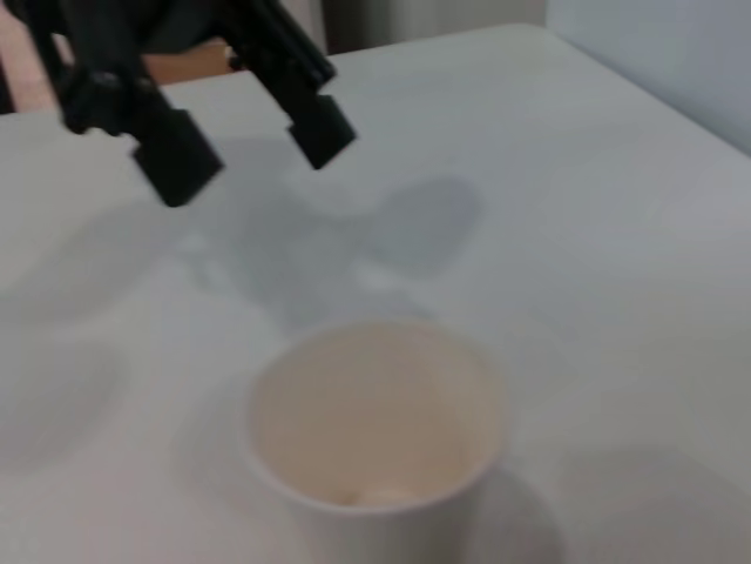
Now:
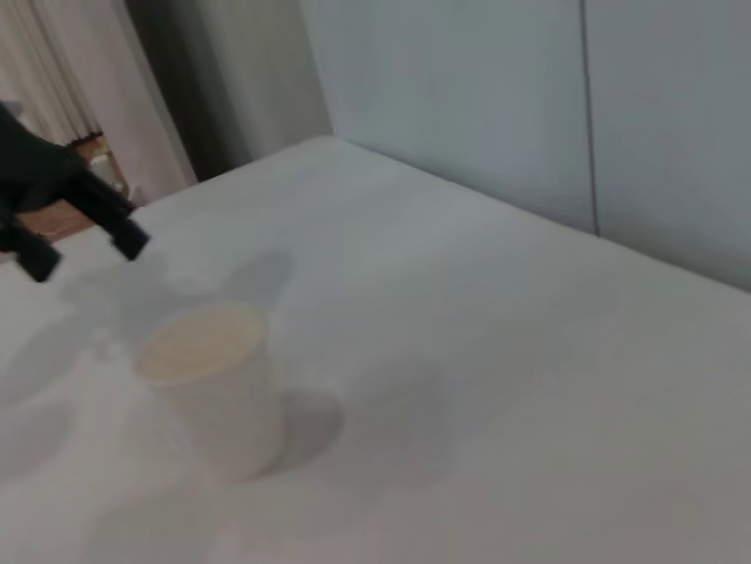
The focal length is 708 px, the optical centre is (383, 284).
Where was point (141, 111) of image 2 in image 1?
out of view
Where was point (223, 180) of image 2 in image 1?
[386, 53]
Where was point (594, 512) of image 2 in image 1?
out of view
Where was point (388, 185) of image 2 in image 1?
[628, 122]
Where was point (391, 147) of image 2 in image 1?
[635, 65]
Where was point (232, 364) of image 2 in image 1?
[450, 500]
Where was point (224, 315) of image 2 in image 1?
[423, 346]
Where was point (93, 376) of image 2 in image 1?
[174, 322]
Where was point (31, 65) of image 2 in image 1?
out of view
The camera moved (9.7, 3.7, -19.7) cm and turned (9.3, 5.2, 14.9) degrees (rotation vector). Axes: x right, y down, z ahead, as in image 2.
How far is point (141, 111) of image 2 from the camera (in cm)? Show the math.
In image 1: out of view, so can't triangulate
Estimated depth ≈ 181.0 cm
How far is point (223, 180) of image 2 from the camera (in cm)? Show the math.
In image 1: (386, 53)
Lens distortion: small
Corrected for the turn = (386, 53) rotated by (-9.3, -5.2, -14.9) degrees = (280, 187)
Shift in x = 280 − 223 = 57 px
Pixels from centre = 280 − 383 = -103 px
Depth = (focal length × move right − pixels from centre × move ahead) ÷ shift = (708 × 9.7 − (-103) × (-19.7)) ÷ 57 = (6867.6 − 2029.1) ÷ 57 = 4838.5 ÷ 57 = 84.9 cm
